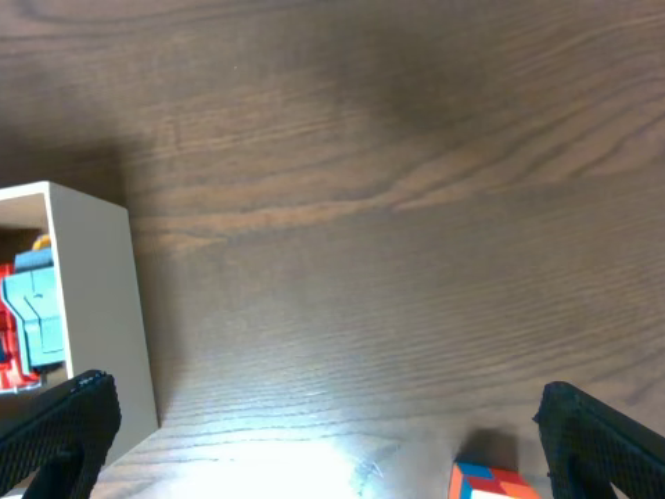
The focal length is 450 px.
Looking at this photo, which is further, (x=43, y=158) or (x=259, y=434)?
(x=43, y=158)

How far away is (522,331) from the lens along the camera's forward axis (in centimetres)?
35.1

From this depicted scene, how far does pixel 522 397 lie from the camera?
0.347 meters

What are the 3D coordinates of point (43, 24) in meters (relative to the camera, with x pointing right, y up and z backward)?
(-0.258, 0.201, -0.392)

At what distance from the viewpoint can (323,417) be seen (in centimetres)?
35.2

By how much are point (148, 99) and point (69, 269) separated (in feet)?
0.582

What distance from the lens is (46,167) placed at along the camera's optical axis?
1.247ft

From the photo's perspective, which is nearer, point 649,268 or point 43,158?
point 649,268

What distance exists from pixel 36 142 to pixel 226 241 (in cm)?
19.2

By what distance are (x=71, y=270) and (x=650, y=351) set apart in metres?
0.417

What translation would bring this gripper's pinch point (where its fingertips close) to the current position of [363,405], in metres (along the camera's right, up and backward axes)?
(0.026, -0.087, -0.257)

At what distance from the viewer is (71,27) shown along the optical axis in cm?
39.0

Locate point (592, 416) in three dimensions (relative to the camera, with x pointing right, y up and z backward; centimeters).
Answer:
(4.5, -2.9, -7.7)

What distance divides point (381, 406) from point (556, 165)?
236 mm

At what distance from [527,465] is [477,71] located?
1.027 ft

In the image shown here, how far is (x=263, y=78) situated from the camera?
37.9cm

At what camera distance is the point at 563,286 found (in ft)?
1.157

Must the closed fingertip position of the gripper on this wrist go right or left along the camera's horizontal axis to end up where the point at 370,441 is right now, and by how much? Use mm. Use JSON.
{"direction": "right", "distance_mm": 31}

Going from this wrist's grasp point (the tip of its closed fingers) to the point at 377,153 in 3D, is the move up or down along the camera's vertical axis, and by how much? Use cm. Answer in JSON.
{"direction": "up", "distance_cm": 11.3}

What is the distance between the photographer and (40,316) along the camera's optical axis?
0.296 m

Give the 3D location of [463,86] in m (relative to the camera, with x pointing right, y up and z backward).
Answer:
(0.108, 0.134, -0.371)

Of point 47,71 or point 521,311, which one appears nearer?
point 521,311

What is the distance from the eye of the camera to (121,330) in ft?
1.068

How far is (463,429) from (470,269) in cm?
12.3

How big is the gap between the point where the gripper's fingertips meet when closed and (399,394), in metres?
0.273
